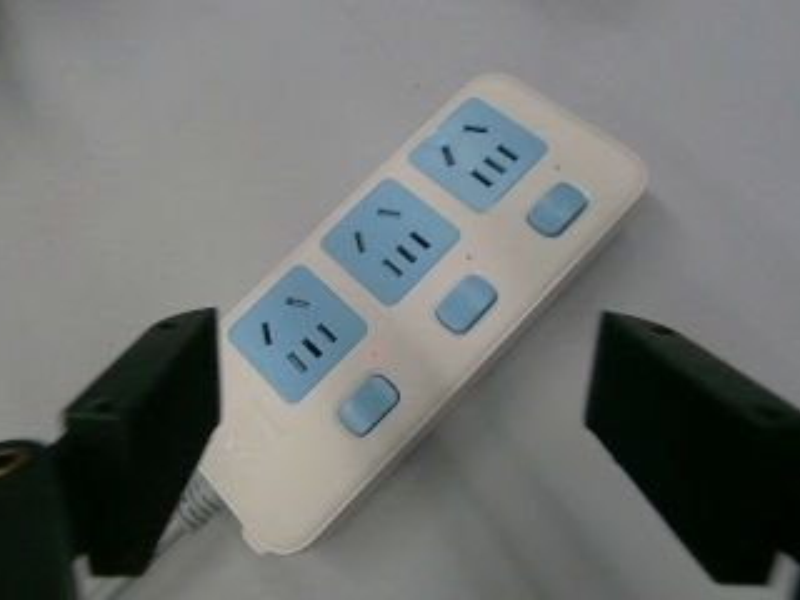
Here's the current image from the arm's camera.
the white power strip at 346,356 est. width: 7 cm
